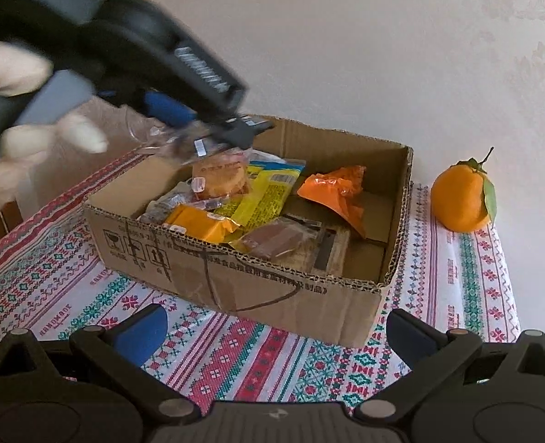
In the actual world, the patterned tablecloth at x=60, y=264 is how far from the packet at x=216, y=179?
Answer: 186mm.
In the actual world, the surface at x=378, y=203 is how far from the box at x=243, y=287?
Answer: 228mm.
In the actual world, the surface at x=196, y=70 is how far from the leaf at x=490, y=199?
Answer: 346mm.
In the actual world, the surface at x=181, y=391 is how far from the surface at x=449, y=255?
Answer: 295mm.
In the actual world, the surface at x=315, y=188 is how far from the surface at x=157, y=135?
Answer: 309mm.
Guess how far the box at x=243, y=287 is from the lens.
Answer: 225mm.
